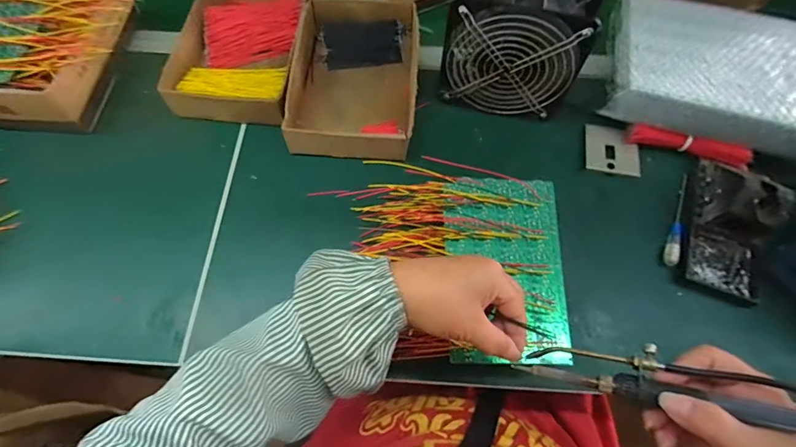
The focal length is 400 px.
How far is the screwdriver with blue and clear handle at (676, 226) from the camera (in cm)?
46.1
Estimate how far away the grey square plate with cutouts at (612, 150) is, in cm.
49.0
